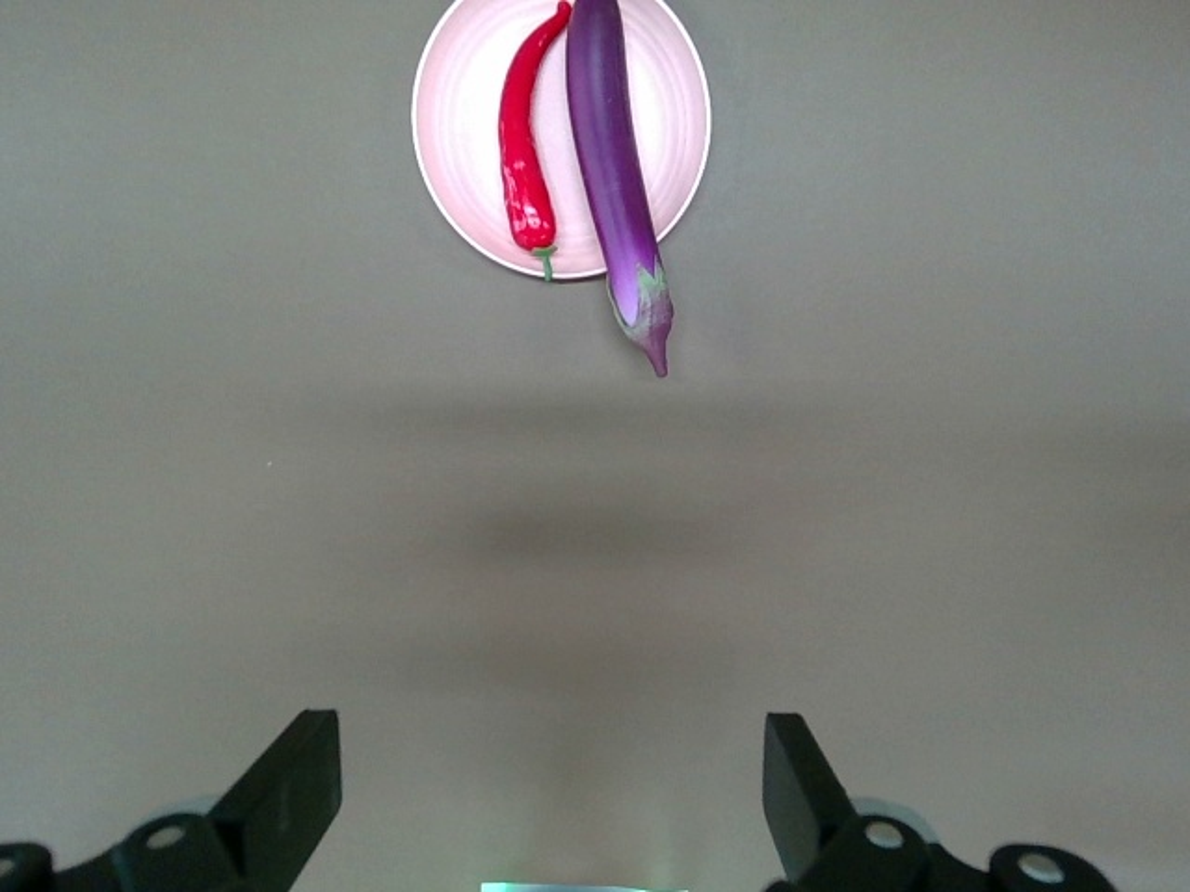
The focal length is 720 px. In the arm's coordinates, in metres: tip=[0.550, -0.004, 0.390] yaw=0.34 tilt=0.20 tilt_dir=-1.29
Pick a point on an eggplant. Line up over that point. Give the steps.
Eggplant: at (597, 64)
Spot straight below the gripper: (593, 386)
Error right in the image ≈ 0.007 m
Error up in the image ≈ 0.210 m
Image right, in the arm's axes = (cos(yaw), sin(yaw)) = (cos(0.34), sin(0.34)) = (0.943, 0.333)
Image up, in the arm's axes = (-sin(yaw), cos(yaw)) = (-0.333, 0.943)
Move = error right * image right + error up * image up = 0.007 * (0.943, 0.333) + 0.210 * (-0.333, 0.943) = (-0.063, 0.200) m
Target = tip + move = (0.550, -0.004) + (-0.063, 0.200) = (0.487, 0.196) m
Length of the move = sqrt((-0.063)^2 + 0.200^2) = 0.210 m
Lined up before moving (within 0.02 m)? 0.210 >= 0.02, so no
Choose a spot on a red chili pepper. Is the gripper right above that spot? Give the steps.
Red chili pepper: at (527, 194)
Spot straight below the gripper: (593, 386)
Error right in the image ≈ -0.041 m
Error up in the image ≈ 0.135 m
Image right, in the arm's axes = (cos(yaw), sin(yaw)) = (cos(0.34), sin(0.34)) = (0.943, 0.333)
Image up, in the arm's axes = (-sin(yaw), cos(yaw)) = (-0.333, 0.943)
Move = error right * image right + error up * image up = -0.041 * (0.943, 0.333) + 0.135 * (-0.333, 0.943) = (-0.084, 0.114) m
Target = tip + move = (0.550, -0.004) + (-0.084, 0.114) = (0.466, 0.110) m
Length of the move = sqrt((-0.084)^2 + 0.114^2) = 0.142 m
Lined up (within 0.02 m)? 0.142 >= 0.02, so no
